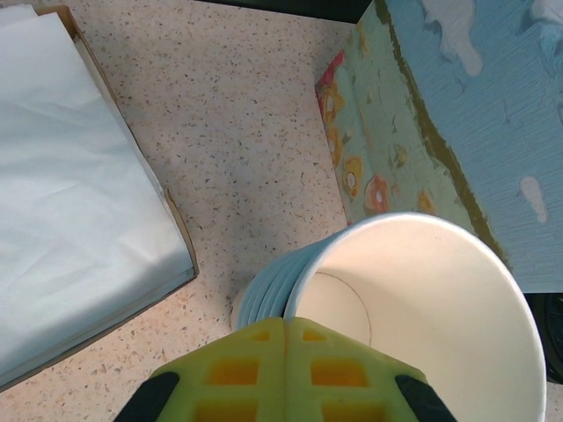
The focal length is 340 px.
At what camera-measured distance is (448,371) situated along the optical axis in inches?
5.39

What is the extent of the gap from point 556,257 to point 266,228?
0.20m

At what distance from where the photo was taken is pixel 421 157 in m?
0.21

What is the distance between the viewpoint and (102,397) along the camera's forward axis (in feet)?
0.76

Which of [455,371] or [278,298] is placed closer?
[278,298]

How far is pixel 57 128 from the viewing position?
227mm

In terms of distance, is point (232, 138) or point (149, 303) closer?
point (149, 303)

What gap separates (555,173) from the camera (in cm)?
14.2

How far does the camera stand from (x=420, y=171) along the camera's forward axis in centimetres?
21.8

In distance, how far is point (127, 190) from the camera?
231 millimetres

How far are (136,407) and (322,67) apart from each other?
354 millimetres

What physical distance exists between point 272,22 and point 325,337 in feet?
1.14

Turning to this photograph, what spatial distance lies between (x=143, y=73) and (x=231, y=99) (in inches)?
3.07

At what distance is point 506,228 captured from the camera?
16.8 cm

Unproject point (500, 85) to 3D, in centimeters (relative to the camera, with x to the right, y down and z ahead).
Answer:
(10.2, -5.8, 15.8)

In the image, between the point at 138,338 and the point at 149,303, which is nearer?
the point at 149,303

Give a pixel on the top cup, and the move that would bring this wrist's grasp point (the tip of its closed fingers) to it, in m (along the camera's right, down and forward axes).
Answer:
(423,298), offset (0.060, 0.003, 0.053)

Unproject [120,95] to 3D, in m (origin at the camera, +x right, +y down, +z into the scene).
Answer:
(-0.134, -0.096, 0.284)
